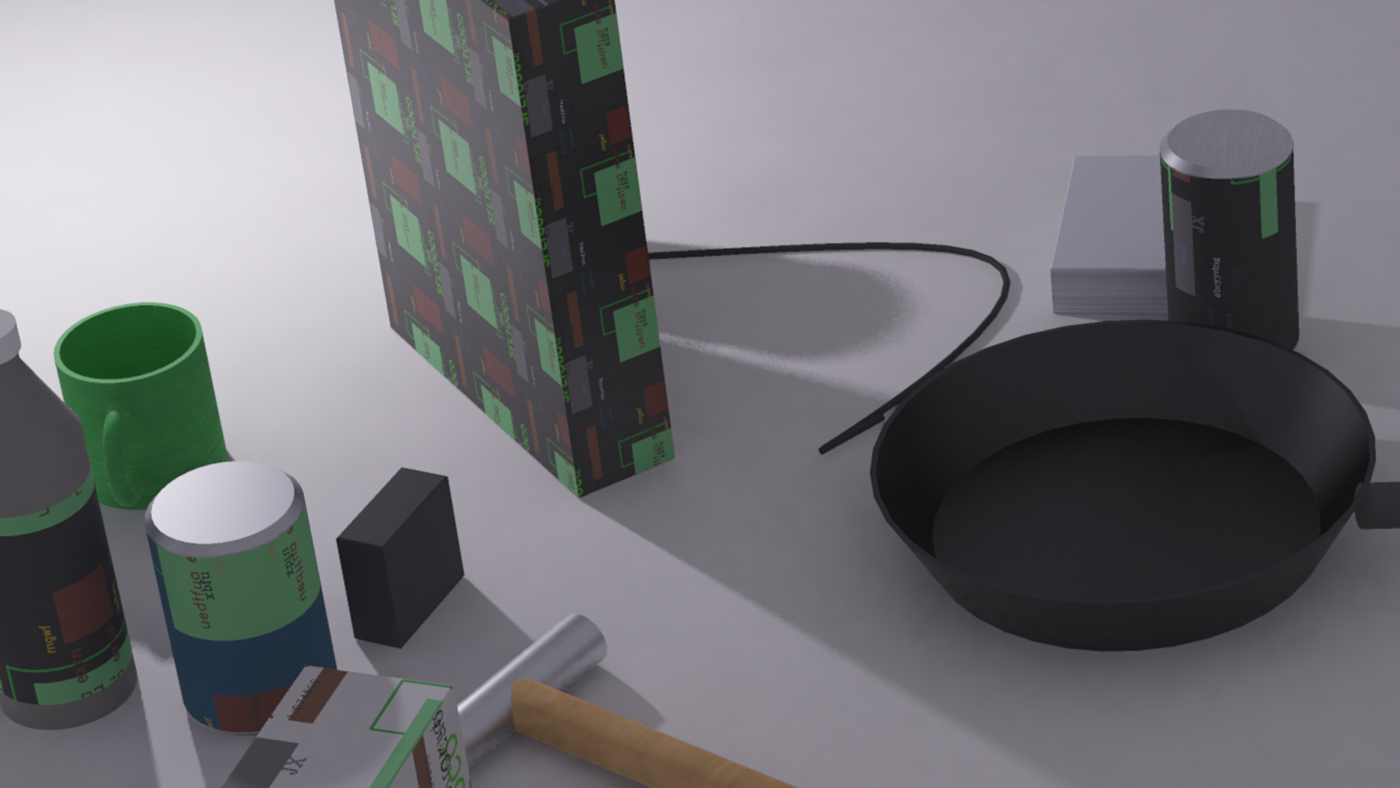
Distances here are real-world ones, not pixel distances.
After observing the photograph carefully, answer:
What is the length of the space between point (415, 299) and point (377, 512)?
229mm

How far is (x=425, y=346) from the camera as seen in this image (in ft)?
7.118

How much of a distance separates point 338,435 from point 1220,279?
1.508 feet

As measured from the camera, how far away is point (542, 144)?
76.62 inches

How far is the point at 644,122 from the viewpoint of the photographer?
2.370 metres

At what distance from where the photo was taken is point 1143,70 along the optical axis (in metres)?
2.359

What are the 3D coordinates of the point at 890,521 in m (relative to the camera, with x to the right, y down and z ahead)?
(0.089, 0.060, 1.929)

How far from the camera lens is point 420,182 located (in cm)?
208.6

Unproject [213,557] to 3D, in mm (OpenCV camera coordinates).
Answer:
(-220, 74, 1856)

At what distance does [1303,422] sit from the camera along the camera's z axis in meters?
2.002

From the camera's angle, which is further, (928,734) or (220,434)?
(220,434)

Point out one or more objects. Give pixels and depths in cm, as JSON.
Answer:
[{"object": "box", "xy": [400, 557], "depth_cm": 194.5}]

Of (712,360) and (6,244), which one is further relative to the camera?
(6,244)

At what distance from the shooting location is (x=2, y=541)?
1878mm

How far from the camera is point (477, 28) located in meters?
1.942

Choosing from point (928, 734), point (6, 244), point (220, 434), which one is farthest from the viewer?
point (6, 244)

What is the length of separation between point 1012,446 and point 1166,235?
13.4 centimetres

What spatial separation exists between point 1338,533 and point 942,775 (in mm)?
226
